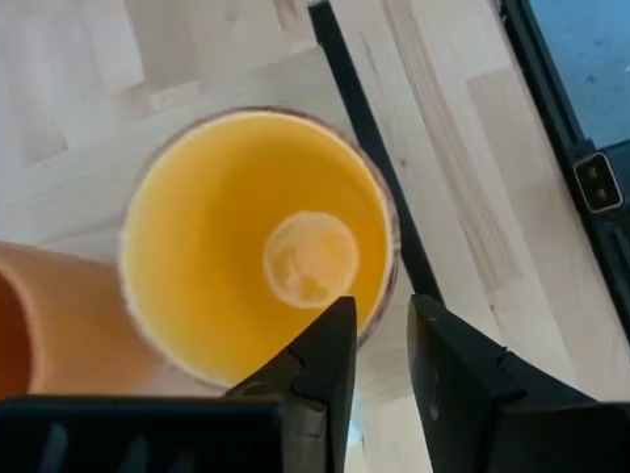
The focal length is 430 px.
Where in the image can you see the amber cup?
(255, 250)

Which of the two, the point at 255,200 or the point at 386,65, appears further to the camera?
the point at 386,65

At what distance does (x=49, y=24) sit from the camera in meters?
0.456

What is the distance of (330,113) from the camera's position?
0.400 meters

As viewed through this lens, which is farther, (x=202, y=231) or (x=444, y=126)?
(x=444, y=126)

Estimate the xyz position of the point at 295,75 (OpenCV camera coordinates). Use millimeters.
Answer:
(-17, -153, 409)

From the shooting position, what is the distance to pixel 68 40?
45.0cm

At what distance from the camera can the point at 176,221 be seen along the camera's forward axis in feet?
0.448

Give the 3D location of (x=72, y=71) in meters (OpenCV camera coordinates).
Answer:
(-0.243, -0.166, 0.445)

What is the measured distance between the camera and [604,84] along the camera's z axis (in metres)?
1.013

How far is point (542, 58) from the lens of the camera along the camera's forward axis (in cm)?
37.0

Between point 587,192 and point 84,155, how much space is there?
1.517ft

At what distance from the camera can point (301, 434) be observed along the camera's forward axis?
0.041 m

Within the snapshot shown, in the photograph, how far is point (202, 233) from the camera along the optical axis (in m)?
0.147

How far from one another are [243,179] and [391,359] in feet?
0.870

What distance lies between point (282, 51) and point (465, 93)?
0.178 metres

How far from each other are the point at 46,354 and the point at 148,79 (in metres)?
0.347

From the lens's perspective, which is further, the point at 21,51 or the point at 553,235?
the point at 21,51
